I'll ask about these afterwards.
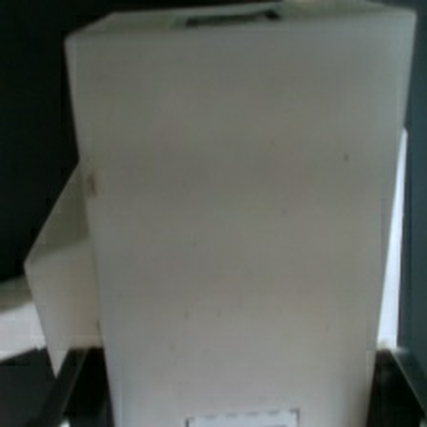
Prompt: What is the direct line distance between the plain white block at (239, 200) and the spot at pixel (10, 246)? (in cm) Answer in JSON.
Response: {"result_cm": 23.7}

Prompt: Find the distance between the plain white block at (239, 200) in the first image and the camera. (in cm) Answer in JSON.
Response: {"result_cm": 6.3}

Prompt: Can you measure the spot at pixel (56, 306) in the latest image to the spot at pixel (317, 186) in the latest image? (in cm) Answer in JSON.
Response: {"result_cm": 9.1}

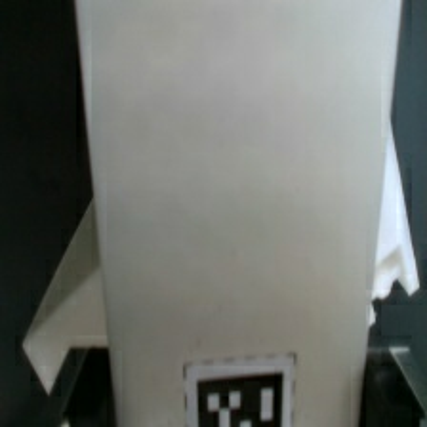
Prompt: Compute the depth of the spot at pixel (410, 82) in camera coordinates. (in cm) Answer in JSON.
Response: {"result_cm": 22.8}

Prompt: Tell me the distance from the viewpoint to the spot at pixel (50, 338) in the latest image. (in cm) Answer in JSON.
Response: {"result_cm": 11.0}

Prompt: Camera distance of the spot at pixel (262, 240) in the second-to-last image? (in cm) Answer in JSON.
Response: {"result_cm": 6.5}

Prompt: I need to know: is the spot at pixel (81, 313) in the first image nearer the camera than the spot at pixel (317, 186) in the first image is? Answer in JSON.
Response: {"result": false}

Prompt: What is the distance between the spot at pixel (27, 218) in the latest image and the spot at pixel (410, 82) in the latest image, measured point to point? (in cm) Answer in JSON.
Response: {"result_cm": 29.2}

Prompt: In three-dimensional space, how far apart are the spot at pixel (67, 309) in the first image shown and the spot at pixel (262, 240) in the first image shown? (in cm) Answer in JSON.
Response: {"result_cm": 7.7}

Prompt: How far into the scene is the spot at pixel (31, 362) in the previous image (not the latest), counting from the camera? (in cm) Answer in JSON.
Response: {"result_cm": 25.4}

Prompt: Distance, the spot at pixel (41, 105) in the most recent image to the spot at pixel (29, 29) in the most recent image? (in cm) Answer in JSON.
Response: {"result_cm": 2.8}

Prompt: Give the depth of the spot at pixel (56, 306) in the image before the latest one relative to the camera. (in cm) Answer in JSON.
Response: {"result_cm": 10.6}

